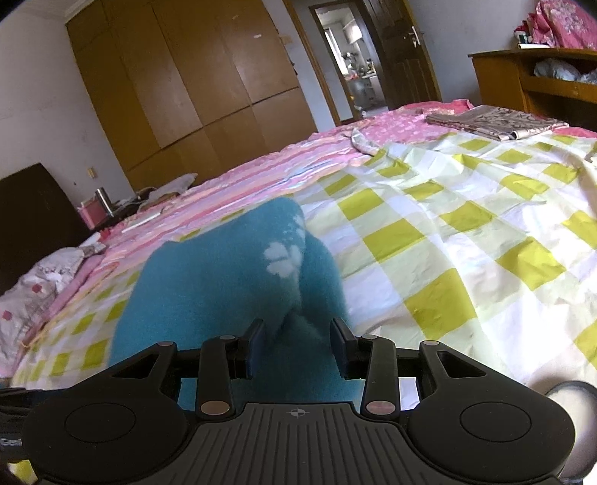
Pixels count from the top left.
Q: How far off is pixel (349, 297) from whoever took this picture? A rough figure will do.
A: 25 centimeters
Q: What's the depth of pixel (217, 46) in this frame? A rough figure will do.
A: 180 centimeters
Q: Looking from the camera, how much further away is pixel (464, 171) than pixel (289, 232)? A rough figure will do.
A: 11 centimeters
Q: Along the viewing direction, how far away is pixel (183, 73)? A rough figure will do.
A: 186 centimeters
